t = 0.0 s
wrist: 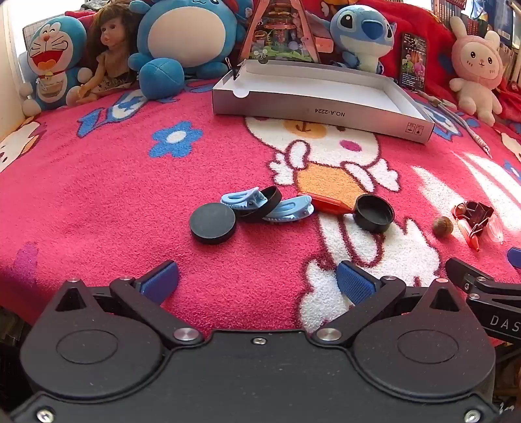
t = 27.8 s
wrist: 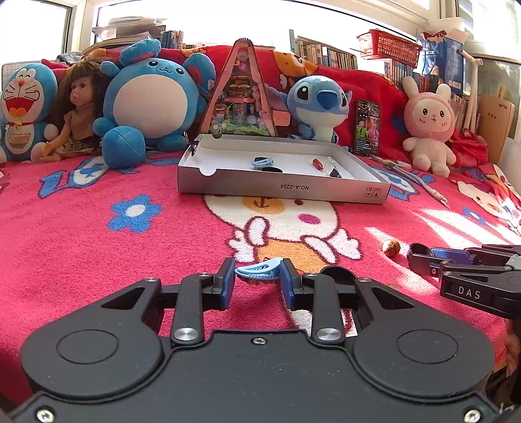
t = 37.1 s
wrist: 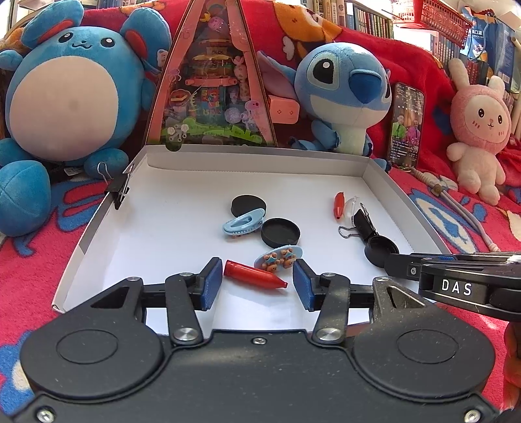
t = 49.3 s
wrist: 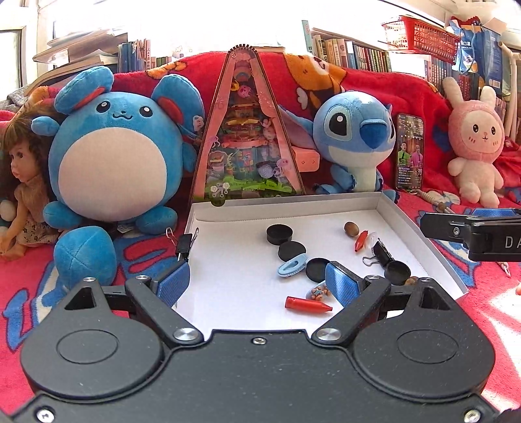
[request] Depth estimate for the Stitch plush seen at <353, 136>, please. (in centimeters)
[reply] 31.3
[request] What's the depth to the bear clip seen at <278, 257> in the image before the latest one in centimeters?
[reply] 17.3
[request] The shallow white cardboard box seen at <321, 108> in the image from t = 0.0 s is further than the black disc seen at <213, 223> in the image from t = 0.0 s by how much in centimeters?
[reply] 10.3
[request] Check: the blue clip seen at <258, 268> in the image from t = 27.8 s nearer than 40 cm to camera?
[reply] yes
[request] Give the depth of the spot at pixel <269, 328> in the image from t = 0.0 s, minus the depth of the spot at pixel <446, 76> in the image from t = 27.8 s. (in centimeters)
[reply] -43.6
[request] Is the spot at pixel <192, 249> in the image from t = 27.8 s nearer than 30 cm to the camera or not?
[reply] yes
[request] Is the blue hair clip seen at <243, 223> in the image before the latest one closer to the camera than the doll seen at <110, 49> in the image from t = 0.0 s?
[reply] yes
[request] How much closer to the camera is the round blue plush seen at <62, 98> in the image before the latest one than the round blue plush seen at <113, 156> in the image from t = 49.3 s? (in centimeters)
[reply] 7.0
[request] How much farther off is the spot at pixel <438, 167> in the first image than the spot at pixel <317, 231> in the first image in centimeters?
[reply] 7.1
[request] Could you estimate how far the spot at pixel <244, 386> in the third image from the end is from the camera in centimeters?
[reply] 4.2
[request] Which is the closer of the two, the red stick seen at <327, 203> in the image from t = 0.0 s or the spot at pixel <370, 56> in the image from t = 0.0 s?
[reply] red stick seen at <327, 203> in the image from t = 0.0 s
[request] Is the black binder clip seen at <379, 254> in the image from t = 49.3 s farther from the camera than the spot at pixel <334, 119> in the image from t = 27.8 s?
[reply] no
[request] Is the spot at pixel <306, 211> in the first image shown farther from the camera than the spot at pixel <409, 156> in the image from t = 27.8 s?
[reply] no
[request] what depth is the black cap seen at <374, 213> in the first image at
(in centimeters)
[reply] 17.6
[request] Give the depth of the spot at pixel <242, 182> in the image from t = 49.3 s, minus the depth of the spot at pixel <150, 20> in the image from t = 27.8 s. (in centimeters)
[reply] -9.3
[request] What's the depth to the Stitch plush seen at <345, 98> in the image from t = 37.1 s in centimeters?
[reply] 25.8
